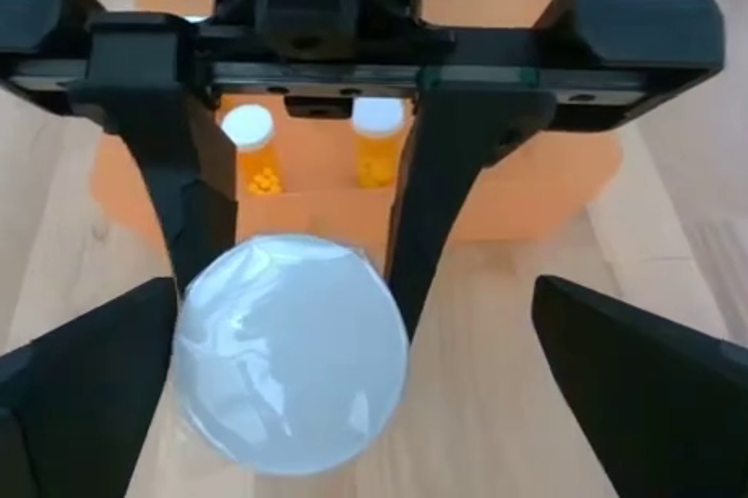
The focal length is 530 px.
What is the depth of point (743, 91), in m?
0.328
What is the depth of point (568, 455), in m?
0.234
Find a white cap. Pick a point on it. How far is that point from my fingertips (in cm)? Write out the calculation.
Where the fingertips would meet: at (360, 303), depth ≈ 11.0 cm
White cap: at (292, 326), depth ≈ 9.9 cm
Forward = object depth - fingertip depth = 9.9 - 11.0 = -1.1 cm
Right of the fingertips ≈ -1.4 cm
Down from the fingertips ≈ 0.3 cm
Total distance = √(forward² + right² + down²) = √((-1.1)² + (-1.4)² + 0.3²) = 1.8 cm
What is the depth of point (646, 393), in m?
0.076
